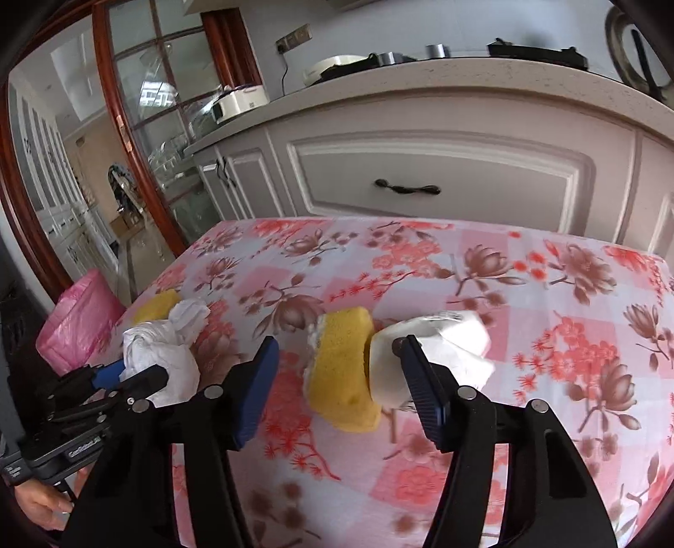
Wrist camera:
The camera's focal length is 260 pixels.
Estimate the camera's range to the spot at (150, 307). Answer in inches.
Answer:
10
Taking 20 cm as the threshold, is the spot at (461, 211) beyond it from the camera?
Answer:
Yes
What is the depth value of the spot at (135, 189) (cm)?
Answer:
184
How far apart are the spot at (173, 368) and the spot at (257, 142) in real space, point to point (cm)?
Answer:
65
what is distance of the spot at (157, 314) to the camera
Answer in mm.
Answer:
245
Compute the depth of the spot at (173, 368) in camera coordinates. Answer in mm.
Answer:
151
